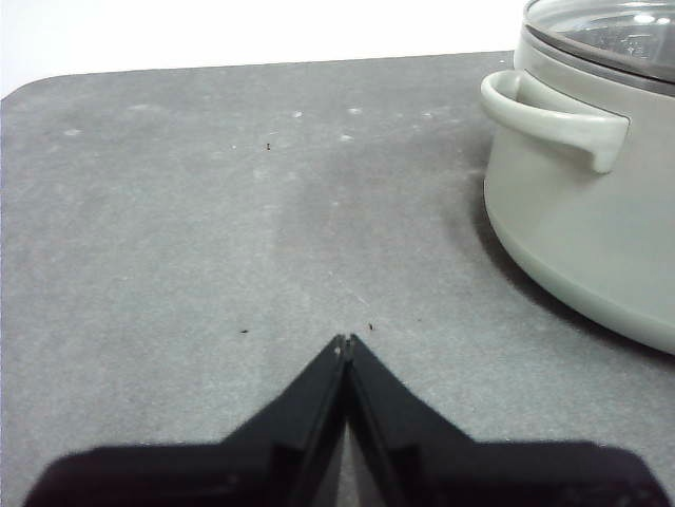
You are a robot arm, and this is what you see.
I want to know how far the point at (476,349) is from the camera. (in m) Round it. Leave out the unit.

0.26

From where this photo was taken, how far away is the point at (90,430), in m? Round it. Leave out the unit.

0.23

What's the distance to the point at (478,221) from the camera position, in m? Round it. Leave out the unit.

0.36

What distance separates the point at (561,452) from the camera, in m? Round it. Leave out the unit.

0.06

